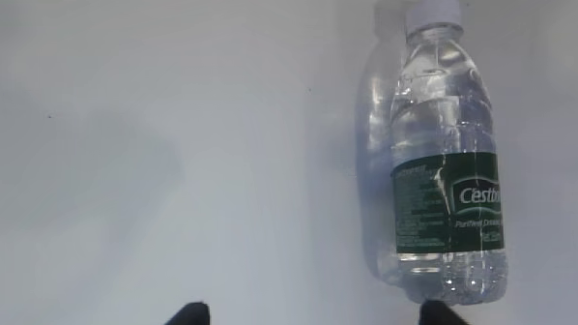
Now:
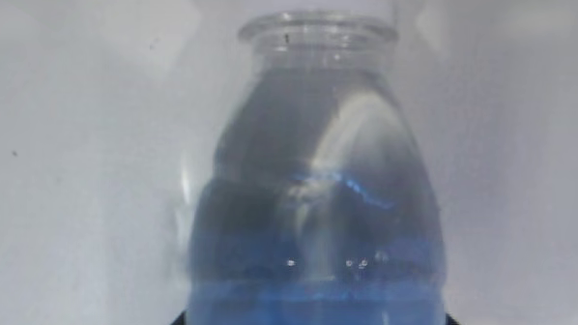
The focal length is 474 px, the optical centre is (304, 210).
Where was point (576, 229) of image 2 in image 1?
[535, 118]
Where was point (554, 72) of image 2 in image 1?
[516, 54]
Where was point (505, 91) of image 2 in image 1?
[497, 62]
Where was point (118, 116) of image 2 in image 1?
[345, 77]
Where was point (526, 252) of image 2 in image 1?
[515, 128]
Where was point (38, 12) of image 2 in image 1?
[317, 39]
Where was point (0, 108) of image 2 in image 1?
[301, 75]
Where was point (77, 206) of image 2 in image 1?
[329, 113]
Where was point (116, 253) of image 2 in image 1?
[344, 132]
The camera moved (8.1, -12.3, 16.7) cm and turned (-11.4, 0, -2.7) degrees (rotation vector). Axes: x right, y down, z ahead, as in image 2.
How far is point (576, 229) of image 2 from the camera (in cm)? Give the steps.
Same point in image 1: (535, 118)
Lens distortion: small
Without the rotation = (535, 118) rotated by (11.4, 0, 2.7) degrees = (555, 27)
Parallax in y = 27 − 229 = -202 px
Pixels from centre = 27 − 210 = -183 px
Depth = (focal length × move down − pixels from centre × move ahead) ÷ parallax = (474 × (-12.3) − (-183) × 16.7) ÷ (-202) = (-5830.2 − (-3056.1)) ÷ (-202) = -2774.1 ÷ (-202) = 13.7 cm
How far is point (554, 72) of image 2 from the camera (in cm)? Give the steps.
Same point in image 1: (516, 54)
Lens distortion: small
Without the rotation = (516, 54) rotated by (11.4, 0, 2.7) degrees = (545, -48)
Parallax in y = -48 − 72 = -120 px
Pixels from centre = -48 − 210 = -258 px
Depth = (focal length × move down − pixels from centre × move ahead) ÷ parallax = (474 × (-12.3) − (-258) × 16.7) ÷ (-120) = (-5830.2 − (-4308.6)) ÷ (-120) = -1521.6 ÷ (-120) = 12.7 cm
